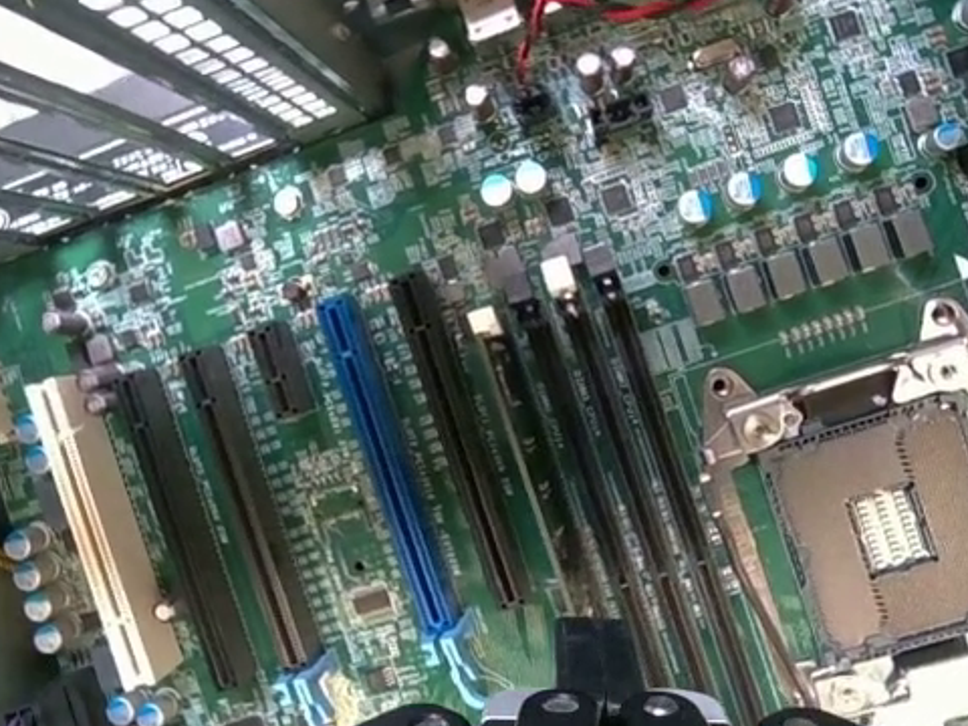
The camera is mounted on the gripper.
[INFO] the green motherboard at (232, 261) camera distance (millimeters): 218
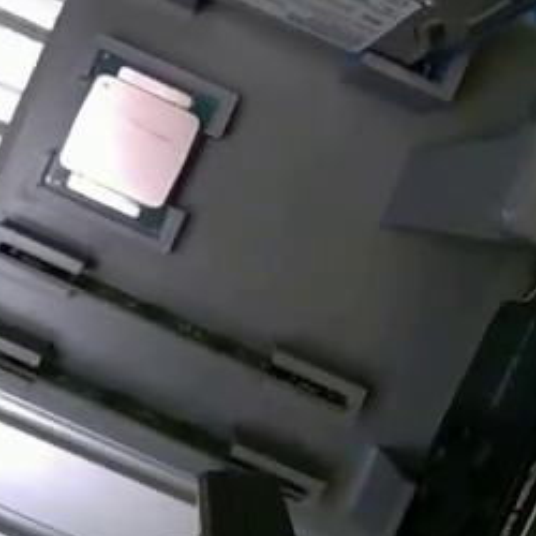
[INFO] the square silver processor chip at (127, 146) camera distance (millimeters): 308
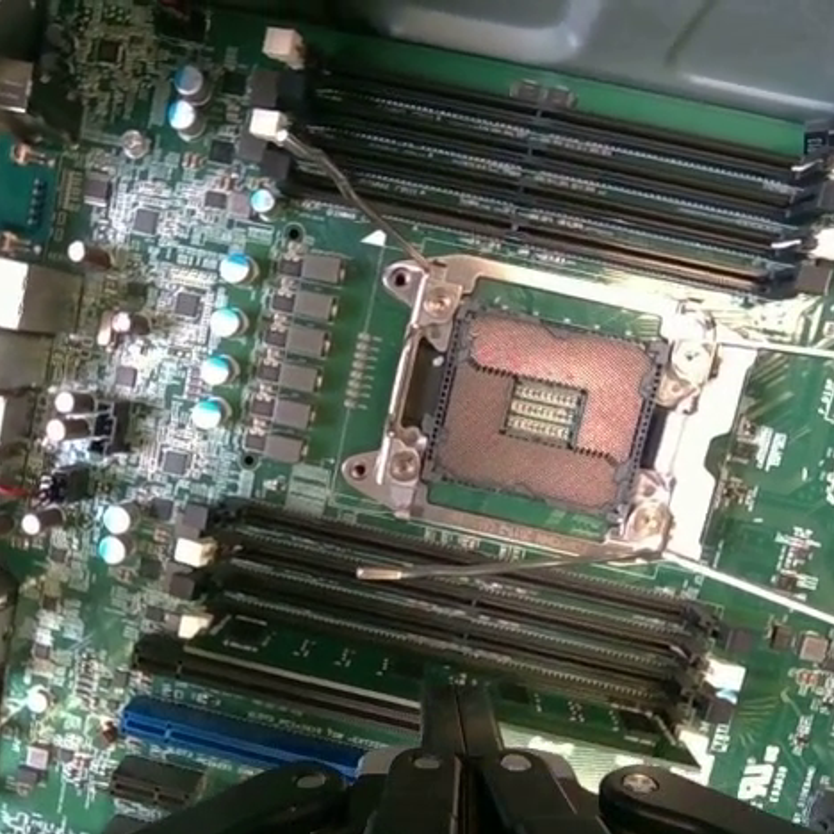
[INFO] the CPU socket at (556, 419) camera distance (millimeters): 199
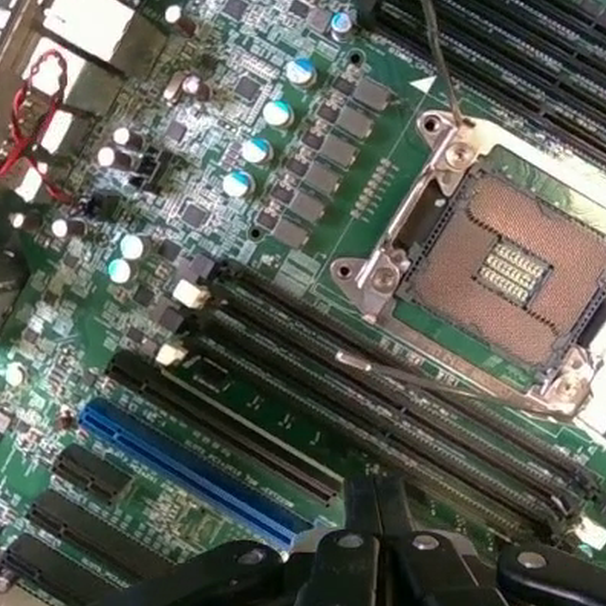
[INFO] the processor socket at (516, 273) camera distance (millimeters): 199
